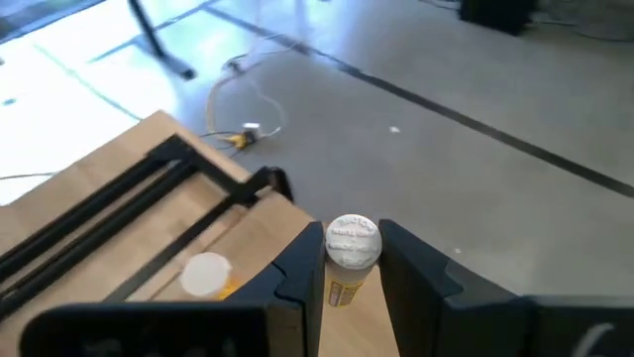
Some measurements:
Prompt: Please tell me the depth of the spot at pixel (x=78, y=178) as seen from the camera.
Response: 50.6cm.

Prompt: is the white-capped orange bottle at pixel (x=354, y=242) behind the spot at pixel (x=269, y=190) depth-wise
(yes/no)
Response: No.

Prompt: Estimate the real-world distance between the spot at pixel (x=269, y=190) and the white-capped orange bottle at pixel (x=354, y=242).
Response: 20.7cm.

